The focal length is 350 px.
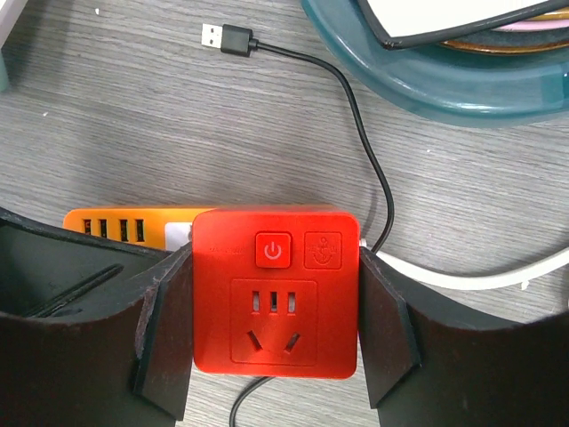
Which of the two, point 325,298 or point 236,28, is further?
point 236,28

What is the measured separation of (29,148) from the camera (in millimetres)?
226

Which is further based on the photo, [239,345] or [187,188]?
[187,188]

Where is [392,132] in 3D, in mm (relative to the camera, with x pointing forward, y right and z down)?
(201, 62, -47)

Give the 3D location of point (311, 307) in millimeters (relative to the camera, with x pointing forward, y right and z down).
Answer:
(118, 9, 32)

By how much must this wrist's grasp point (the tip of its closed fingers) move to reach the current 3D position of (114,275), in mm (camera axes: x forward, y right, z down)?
(5, -74, 10)

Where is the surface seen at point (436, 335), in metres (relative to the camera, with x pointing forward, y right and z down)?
(0.066, 0.029, 0.024)

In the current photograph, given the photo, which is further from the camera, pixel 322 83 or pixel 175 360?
pixel 322 83

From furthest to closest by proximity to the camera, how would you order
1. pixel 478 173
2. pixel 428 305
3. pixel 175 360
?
pixel 478 173
pixel 175 360
pixel 428 305

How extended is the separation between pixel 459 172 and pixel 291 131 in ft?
0.329

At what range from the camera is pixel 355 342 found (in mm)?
117

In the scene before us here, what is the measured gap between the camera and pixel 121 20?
0.699 feet

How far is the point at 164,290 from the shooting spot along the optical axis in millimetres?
96

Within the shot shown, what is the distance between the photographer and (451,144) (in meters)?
0.199

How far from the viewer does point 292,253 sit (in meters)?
0.118

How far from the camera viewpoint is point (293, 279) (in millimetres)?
118

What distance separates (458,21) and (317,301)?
0.103 meters

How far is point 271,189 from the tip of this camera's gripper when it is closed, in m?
0.070

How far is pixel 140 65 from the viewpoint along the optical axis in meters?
0.214

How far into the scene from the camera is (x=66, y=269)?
0.471ft

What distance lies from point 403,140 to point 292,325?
0.437 ft

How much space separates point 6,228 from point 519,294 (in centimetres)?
25.7

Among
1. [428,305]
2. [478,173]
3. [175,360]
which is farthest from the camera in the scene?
[478,173]

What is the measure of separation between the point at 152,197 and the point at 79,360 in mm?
172

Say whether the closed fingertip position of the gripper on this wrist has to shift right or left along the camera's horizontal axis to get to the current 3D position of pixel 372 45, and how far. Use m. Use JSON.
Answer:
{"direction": "right", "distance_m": 0.032}

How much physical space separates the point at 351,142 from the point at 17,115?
21.6 cm

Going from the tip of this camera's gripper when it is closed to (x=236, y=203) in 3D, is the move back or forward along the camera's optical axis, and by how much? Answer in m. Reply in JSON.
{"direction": "forward", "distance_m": 0.065}
